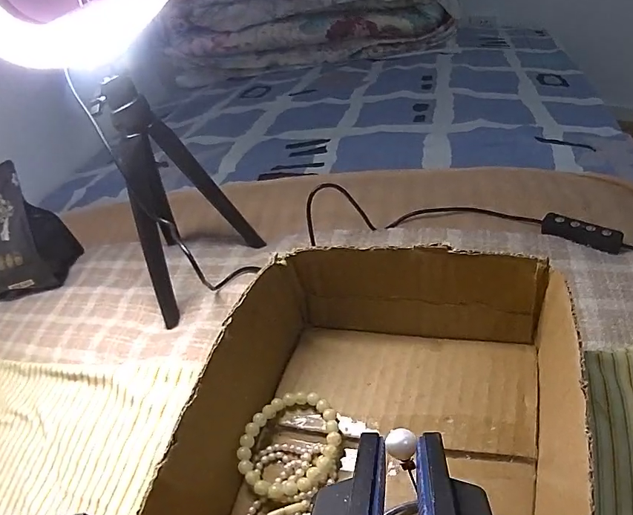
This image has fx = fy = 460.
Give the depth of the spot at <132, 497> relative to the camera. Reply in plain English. In this image, the depth of the spot at <132, 497> is roughly 235 millimetres.
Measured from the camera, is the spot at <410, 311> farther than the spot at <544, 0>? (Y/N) N
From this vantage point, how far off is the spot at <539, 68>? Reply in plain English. Looking through the camera, the spot at <539, 68> is about 796 millimetres away.
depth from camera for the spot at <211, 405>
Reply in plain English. In this image, the depth of the spot at <211, 405> is roughly 217 millimetres.
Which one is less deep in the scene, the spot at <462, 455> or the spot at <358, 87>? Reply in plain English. Comparing the spot at <462, 455> and the spot at <358, 87>, the smaller distance from the camera belongs to the spot at <462, 455>.
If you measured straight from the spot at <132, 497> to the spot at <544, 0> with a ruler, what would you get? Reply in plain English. Taking depth into account, the spot at <132, 497> and the spot at <544, 0> are 1546 millimetres apart.
